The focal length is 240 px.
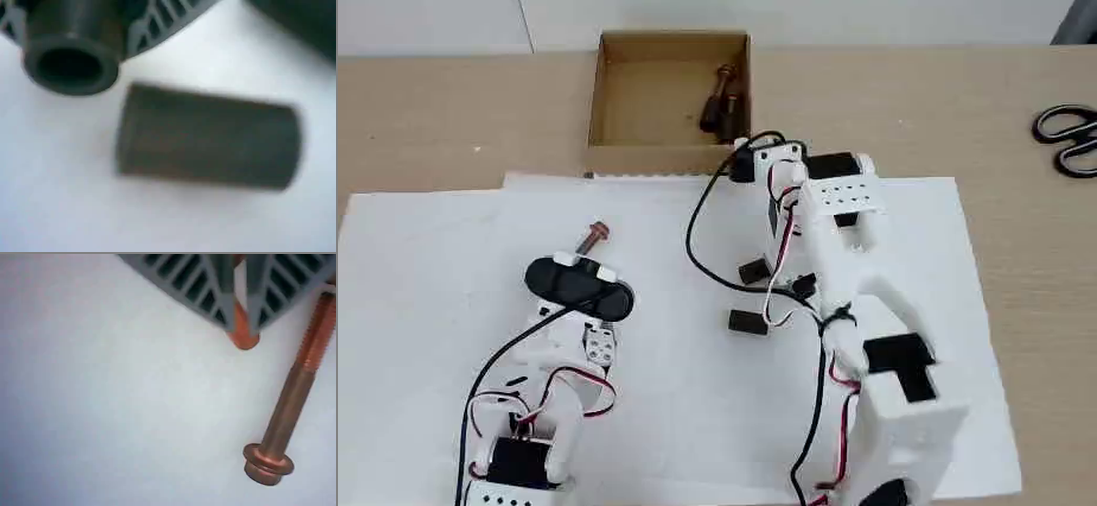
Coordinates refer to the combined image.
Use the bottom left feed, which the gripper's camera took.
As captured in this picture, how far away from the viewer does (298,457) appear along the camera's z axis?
14.2 cm

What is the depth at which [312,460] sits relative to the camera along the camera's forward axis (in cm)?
13.9

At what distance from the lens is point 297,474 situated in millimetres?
138

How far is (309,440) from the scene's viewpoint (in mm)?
144

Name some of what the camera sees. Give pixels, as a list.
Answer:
- copper bolt (242, 340)
